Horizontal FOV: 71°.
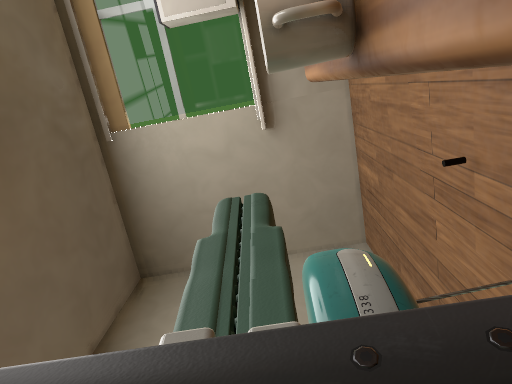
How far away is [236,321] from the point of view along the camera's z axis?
3.41 inches

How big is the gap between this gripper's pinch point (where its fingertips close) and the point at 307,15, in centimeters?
24.2

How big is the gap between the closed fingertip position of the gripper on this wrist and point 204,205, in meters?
3.90

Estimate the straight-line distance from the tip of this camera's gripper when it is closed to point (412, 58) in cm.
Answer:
18.0

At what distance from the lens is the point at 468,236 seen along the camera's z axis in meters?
1.72

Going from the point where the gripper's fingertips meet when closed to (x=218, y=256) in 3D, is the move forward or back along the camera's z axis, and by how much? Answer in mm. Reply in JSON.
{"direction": "back", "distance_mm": 43}

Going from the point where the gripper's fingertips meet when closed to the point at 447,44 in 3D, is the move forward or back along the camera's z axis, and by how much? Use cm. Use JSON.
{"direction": "forward", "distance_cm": 4.5}

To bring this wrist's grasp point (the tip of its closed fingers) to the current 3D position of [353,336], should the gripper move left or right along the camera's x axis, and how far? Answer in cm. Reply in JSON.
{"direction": "right", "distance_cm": 2.0}

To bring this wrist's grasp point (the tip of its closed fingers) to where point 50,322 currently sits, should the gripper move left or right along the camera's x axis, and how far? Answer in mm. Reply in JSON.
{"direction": "left", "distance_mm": 1520}

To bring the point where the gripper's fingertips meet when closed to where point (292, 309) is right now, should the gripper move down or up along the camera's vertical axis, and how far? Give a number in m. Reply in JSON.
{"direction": "down", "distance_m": 0.018}

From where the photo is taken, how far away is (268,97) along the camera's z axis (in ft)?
12.02

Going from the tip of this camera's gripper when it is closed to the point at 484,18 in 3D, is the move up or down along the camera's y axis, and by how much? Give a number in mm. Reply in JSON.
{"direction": "up", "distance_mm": 88}

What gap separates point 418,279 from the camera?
253.9 cm

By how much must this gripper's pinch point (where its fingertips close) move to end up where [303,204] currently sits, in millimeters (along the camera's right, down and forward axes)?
(534, 129, 3829)

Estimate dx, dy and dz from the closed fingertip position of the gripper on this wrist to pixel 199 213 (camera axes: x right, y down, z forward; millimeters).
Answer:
(-636, 233, 3888)

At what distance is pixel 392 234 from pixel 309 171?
1.20 meters

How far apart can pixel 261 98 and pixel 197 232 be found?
166.2 cm

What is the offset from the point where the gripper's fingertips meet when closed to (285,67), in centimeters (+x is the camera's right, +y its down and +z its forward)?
(3.6, -14.7, 23.9)

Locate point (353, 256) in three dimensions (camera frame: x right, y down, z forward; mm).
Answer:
(138, 92, 506)

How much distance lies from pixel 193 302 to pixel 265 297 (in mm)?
19
